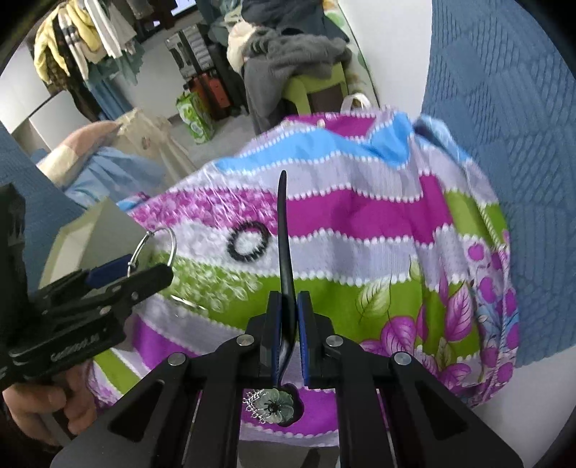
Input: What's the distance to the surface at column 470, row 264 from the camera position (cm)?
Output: About 14.2 centimeters.
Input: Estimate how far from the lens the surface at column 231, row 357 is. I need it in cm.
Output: About 7.0 centimeters.
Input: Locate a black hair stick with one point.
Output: column 284, row 245
